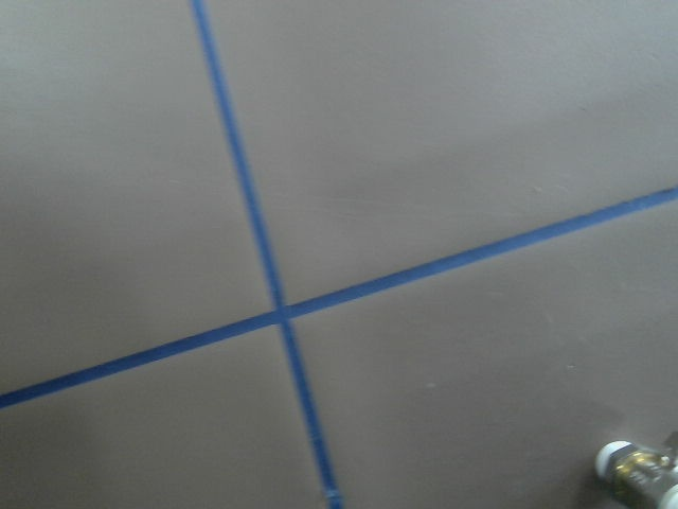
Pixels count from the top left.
Seen from the camera, the point at column 631, row 134 lies at a depth of 37.6 centimeters.
Relative to the camera, the point at column 93, row 365 sits at a depth of 38.2 centimeters.
Going straight from the point at column 631, row 134 to the point at column 171, row 327 covers 38.4 centimeters.
The point at column 171, row 327 has a depth from the camera of 38.1 centimeters.
The distance between the camera and the point at column 334, row 126 comes out to 38.7 centimeters.
Between the point at column 334, row 126 and the point at column 441, row 48, the distance is 10.5 centimeters.
The distance from the point at column 93, row 365 to the point at column 297, row 239 is 18.6 centimeters.
